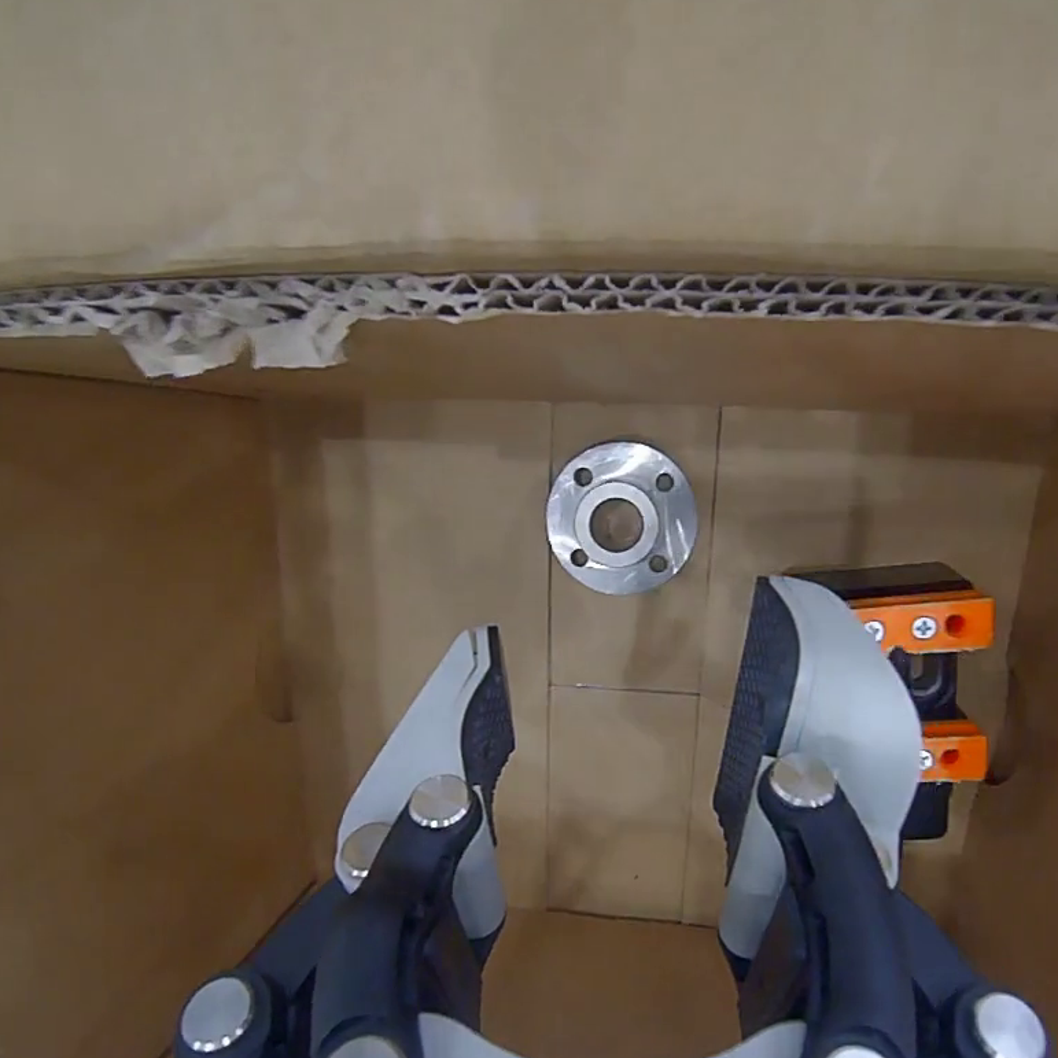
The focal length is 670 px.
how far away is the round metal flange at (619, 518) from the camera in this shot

Roughly 0.256 m

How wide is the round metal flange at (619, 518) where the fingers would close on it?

Roughly 0.057 m

